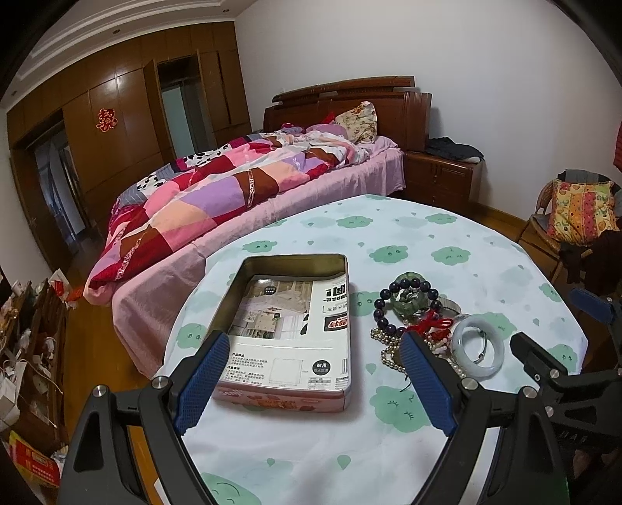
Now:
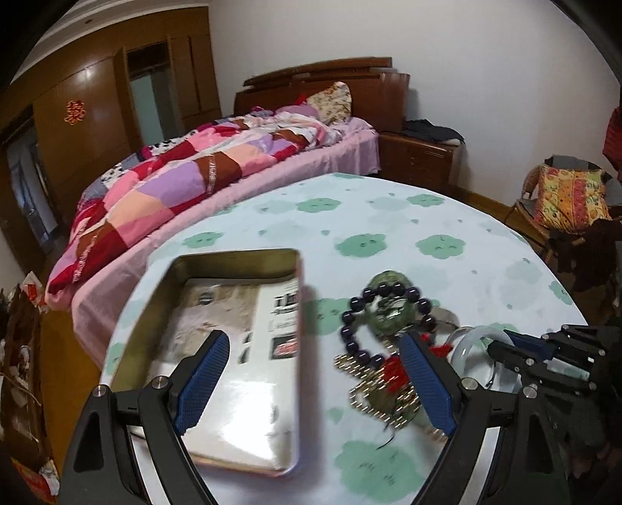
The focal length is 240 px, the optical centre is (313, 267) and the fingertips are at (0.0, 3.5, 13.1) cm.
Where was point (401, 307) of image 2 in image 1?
[417, 296]
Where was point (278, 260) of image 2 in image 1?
[328, 263]
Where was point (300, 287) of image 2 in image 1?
[346, 282]
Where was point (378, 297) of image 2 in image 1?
[401, 290]
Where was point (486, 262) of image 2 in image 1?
[486, 267]
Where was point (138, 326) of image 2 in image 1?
[219, 309]
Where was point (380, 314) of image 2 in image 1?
[402, 302]
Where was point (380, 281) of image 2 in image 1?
[402, 278]
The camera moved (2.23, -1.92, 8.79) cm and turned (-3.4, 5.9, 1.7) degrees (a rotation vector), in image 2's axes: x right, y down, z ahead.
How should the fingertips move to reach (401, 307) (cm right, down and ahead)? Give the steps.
Match in image 1: (417, 296)
Lens distortion: small
With the camera's turn undone = (417, 296) rotated by (3.4, -5.9, -1.7) degrees = (389, 278)
Shift in y = 278 − 307 = -29 px
Pixels from centre = 278 − 267 = 11 px
Depth = (focal length × move down − pixels from centre × move ahead) ÷ shift = (240 × (-1.92) − 11 × 8.79) ÷ (-29) = (-460.8 − 96.69) ÷ (-29) = -557.49 ÷ (-29) = 19.2 cm
Right of the camera ≈ 7.4 cm
Down from the camera ≈ 3.4 cm
From the fingertips = (right, down, depth) − fingertips = (7.4, 3.4, 19.2) − (0.0, 3.5, 13.1) = (7.4, -0.1, 6.1) cm
Between the fingers? no
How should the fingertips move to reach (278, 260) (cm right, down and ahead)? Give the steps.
Match in image 1: (328, 263)
Lens distortion: small
With the camera's turn undone = (328, 263) rotated by (3.4, -5.9, -1.7) degrees = (303, 249)
Shift in x = 303 − 278 = 25 px
Pixels from centre = 303 − 313 = -10 px
Depth = (focal length × move right − pixels from centre × move ahead) ÷ shift = (240 × 2.23 − (-10) × 8.79) ÷ 25 = (535.2 − (-87.9)) ÷ 25 = 623.1 ÷ 25 = 24.9 cm
Right of the camera = (x − centre x) × depth ÷ focal length = (278 − 313) × 24.9 ÷ 240 = -3.6 cm
Down from the camera = (y − centre y) × depth ÷ focal length = (260 − 267) × 24.9 ÷ 240 = -0.7 cm
From the fingertips = (right, down, depth) − fingertips = (-3.6, -0.7, 24.9) − (0.0, 3.5, 13.1) = (-3.6, -4.2, 11.8) cm
Between the fingers? no
